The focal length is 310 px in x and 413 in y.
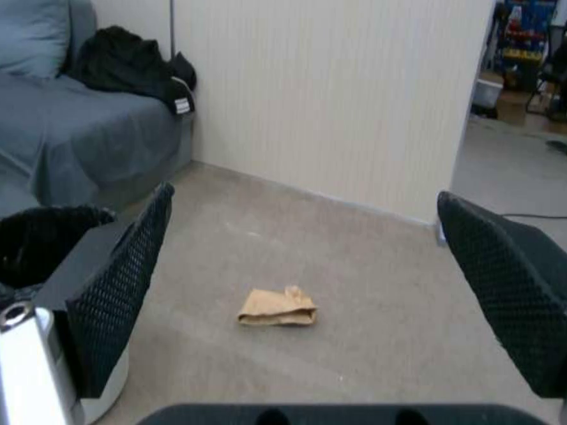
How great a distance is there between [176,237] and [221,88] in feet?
2.118

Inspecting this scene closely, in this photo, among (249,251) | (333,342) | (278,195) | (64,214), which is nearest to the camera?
(64,214)

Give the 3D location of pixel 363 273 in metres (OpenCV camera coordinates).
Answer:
(0.271, 0.155, 1.062)

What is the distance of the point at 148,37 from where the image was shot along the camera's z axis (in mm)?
1509

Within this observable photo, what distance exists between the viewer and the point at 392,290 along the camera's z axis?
3.297ft

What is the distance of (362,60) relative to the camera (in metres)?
1.293

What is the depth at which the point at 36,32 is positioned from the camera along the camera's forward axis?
4.390ft

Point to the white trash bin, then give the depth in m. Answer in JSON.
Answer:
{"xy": [13, 245], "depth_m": 0.587}

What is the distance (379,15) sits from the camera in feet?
4.037

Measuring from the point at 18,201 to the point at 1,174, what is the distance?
2.95 inches

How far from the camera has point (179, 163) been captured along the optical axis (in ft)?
4.997

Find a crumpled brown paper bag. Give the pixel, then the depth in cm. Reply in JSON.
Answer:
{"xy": [278, 307], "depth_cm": 82.3}

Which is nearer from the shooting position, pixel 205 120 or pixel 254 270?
pixel 254 270

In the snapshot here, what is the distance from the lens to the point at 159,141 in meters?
1.267

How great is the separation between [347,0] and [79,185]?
1.089m

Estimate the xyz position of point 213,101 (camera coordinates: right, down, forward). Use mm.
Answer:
(-340, -406, 1518)

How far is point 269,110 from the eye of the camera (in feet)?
4.777

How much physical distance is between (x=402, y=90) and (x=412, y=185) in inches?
12.24

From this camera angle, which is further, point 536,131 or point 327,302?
point 536,131
